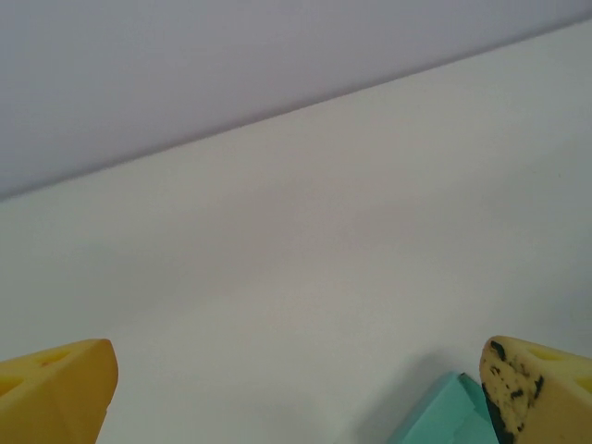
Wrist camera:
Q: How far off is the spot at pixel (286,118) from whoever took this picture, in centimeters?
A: 53.0 cm
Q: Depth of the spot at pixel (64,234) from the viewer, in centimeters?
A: 45.9 cm
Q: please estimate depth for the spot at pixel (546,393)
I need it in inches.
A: 2.8 in
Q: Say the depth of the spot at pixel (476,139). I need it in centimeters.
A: 47.7 cm
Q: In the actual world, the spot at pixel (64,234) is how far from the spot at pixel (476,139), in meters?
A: 0.550 m
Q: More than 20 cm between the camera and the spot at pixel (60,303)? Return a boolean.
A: True
